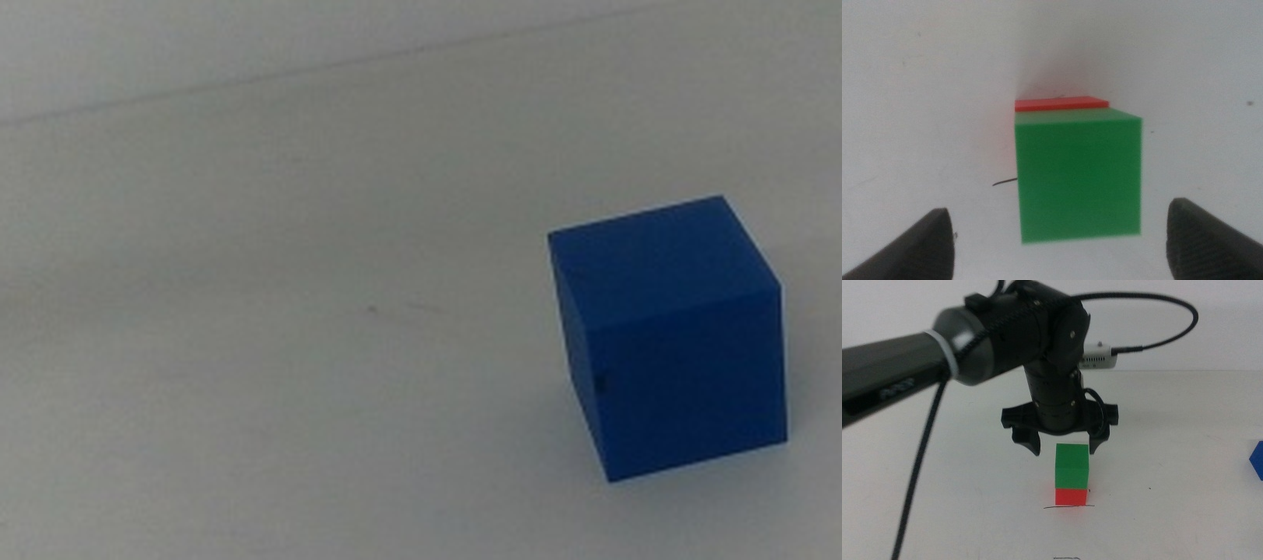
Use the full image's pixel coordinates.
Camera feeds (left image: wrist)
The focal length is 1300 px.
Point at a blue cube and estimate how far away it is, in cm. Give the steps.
Position in the image: (670, 336)
Edges: (649, 213), (704, 461)
Size in pixels = sqrt((704 - 649)**2 + (461 - 213)**2) = 254 px
True size ~ 6.9 cm
Distance = focal length * true size / size in pixels = 1300 * 6.9 / 254 = 35.3 cm
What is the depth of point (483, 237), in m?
0.47
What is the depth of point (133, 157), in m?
0.58
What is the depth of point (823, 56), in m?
0.55
